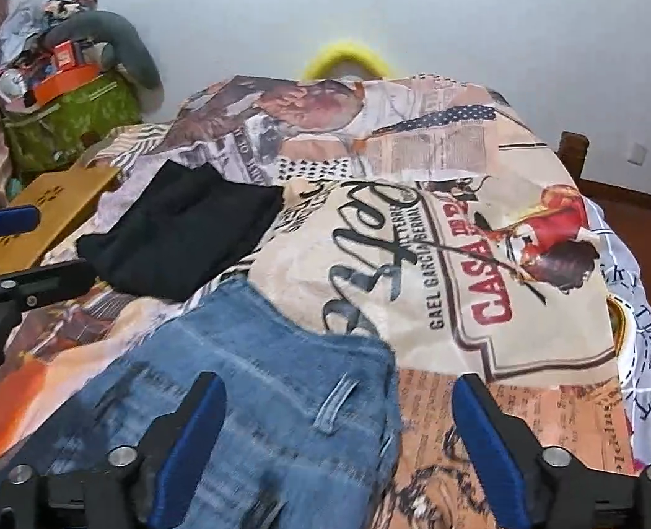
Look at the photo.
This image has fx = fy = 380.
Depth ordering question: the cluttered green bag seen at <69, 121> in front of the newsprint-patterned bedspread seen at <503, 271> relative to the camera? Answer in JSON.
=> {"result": false}
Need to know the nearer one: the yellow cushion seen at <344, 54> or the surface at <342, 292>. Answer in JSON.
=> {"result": "surface at <342, 292>"}
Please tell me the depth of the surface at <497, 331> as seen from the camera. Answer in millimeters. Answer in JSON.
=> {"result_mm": 300}
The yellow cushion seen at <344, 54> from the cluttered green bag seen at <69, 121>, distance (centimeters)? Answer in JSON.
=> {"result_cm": 110.4}
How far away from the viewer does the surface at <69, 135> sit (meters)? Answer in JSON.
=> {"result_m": 1.244}
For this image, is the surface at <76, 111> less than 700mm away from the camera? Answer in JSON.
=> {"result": false}
